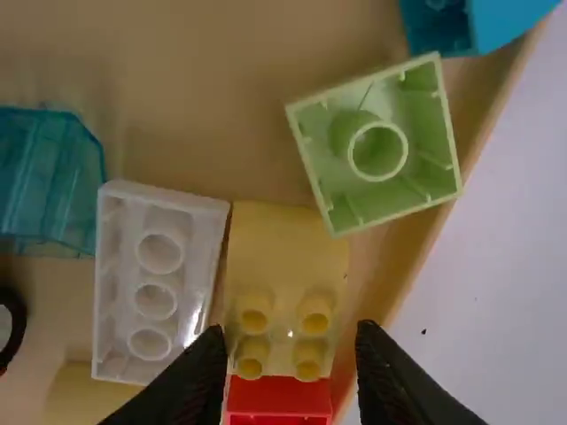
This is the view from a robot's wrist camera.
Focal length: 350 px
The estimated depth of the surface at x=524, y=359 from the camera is 13.3 centimetres.
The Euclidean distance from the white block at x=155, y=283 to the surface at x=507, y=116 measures 11.1 centimetres.
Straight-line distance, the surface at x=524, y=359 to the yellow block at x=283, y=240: 11.5 centimetres.
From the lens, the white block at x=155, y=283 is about 9.8 centimetres away.
